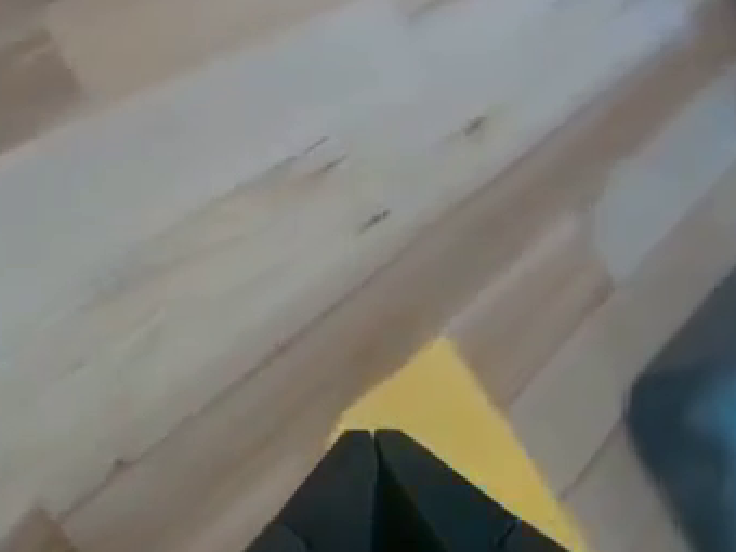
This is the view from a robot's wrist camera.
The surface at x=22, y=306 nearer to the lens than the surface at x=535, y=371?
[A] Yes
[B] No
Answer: A
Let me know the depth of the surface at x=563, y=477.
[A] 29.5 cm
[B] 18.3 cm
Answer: A
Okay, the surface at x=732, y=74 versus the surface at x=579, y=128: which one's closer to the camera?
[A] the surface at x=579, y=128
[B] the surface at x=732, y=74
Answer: A
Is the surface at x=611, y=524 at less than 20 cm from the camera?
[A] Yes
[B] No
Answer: B
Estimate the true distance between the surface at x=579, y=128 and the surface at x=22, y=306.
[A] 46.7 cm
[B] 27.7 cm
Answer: B
